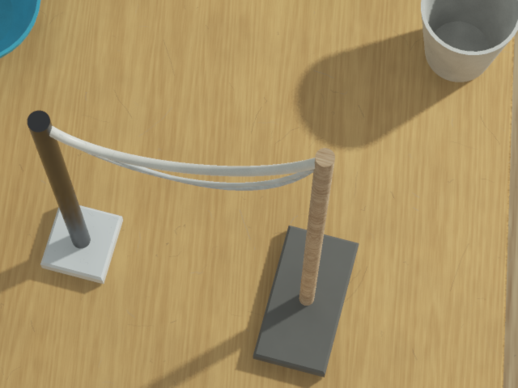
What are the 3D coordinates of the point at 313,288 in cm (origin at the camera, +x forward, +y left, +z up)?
(131.8, -4.3, -7.4)

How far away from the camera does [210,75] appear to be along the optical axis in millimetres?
1444

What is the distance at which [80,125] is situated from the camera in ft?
4.69

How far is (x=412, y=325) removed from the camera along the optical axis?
4.528 ft

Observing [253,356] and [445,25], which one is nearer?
[253,356]

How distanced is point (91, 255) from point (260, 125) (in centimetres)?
18.3

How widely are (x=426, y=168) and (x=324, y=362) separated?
192 mm

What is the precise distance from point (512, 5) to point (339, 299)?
280mm

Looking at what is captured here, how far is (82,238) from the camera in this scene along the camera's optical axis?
4.454 ft

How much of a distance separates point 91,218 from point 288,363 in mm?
203

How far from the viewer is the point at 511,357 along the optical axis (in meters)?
2.24

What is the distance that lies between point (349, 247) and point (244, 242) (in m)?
0.09

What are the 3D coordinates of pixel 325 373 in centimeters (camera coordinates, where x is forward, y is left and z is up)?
(136.8, -5.4, -14.6)

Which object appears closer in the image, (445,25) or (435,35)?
(435,35)

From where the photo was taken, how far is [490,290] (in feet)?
4.56

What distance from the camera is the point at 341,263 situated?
1380 mm

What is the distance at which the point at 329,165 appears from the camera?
3.355 ft

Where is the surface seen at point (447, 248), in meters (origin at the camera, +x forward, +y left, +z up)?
(1.400, -0.156, -0.045)

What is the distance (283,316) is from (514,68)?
108.9 centimetres

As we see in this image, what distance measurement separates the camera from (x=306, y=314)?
1367 mm
